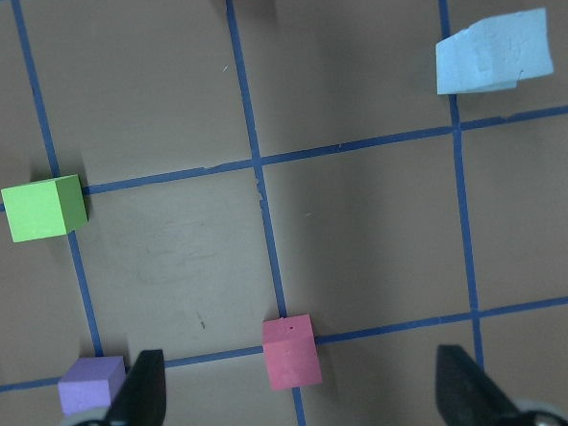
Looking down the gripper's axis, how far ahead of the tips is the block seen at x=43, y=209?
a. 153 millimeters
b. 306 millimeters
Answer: b
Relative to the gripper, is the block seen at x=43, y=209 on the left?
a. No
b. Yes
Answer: b
